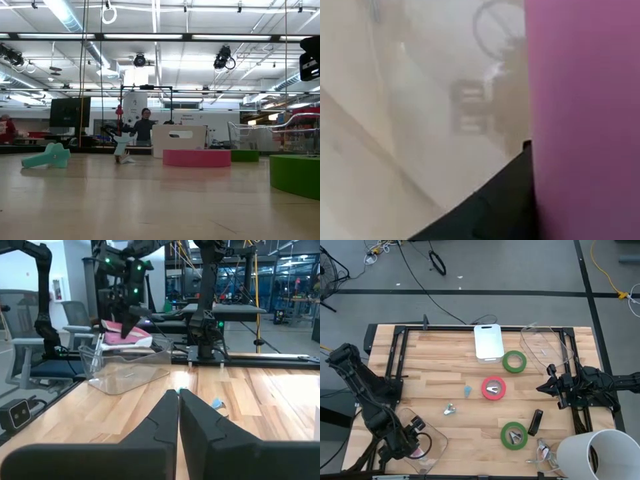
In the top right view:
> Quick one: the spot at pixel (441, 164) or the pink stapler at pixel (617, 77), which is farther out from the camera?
The spot at pixel (441, 164)
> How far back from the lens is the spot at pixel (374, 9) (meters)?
0.237 meters
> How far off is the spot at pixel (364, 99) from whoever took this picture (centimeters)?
24.5 centimeters
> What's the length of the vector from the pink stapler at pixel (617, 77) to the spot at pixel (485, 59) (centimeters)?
17.3 centimeters
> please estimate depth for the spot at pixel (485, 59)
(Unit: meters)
0.233 meters
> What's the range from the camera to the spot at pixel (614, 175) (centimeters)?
6.8 centimeters
